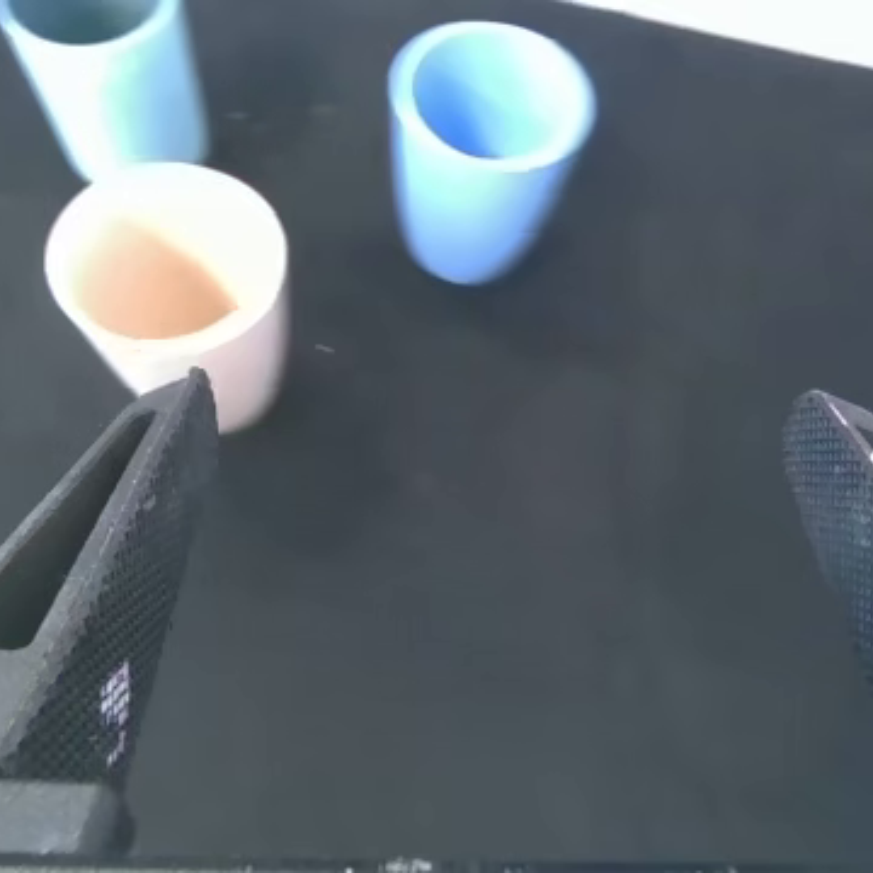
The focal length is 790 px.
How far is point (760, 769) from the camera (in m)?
0.328
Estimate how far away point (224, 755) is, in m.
0.307
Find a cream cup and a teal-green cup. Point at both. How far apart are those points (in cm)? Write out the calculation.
Cream cup: pixel (168, 287), depth ~ 33.0 cm
Teal-green cup: pixel (107, 69), depth ~ 31.9 cm
Gap in the image plane ~ 9.0 cm
Depth gap = 33.0 - 31.9 = 1.1 cm
Distance = sqrt(gap in the image plane**2 + depth gap**2) = sqrt(9.0**2 + 1.1**2) = 9.1 cm
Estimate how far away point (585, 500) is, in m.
0.366
